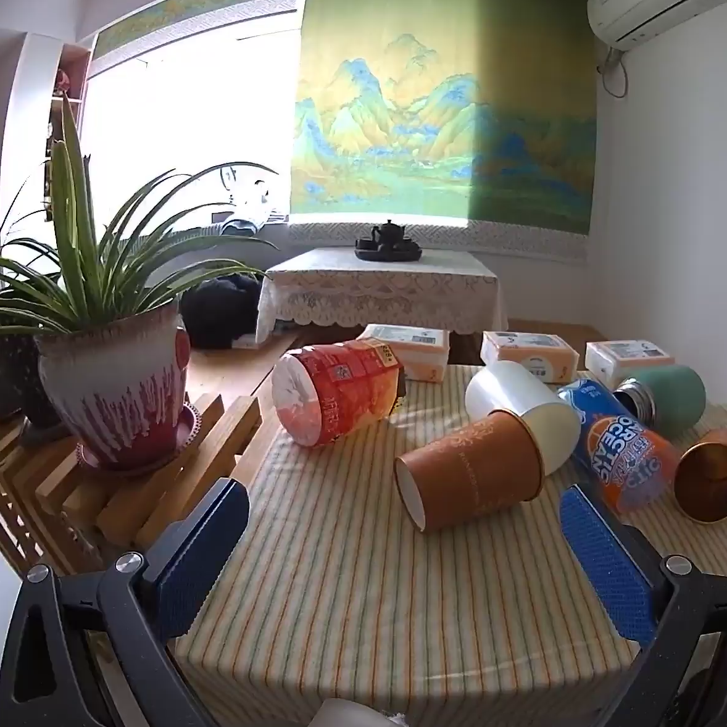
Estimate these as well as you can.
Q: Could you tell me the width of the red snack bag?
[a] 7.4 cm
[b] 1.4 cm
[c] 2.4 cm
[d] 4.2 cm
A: [a] 7.4 cm
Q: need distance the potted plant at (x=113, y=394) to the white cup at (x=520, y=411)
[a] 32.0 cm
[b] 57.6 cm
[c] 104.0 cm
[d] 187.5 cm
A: [a] 32.0 cm
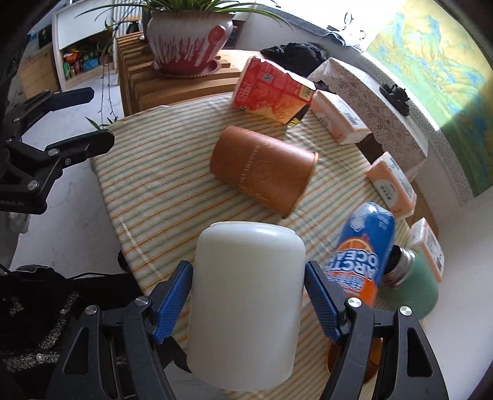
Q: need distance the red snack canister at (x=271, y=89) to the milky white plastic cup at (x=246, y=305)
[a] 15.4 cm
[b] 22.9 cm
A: [b] 22.9 cm
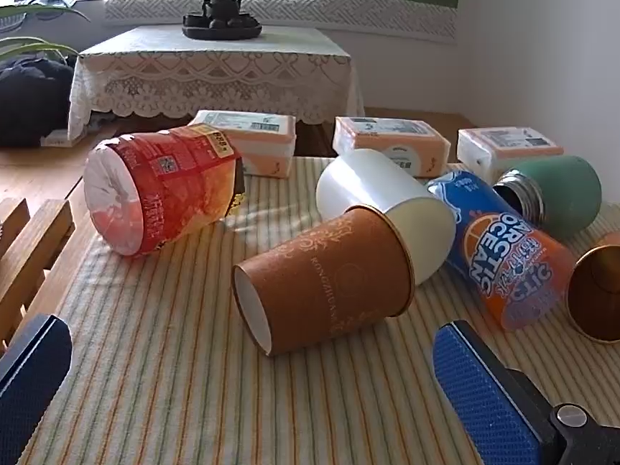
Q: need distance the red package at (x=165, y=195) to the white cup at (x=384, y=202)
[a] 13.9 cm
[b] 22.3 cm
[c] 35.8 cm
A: [a] 13.9 cm
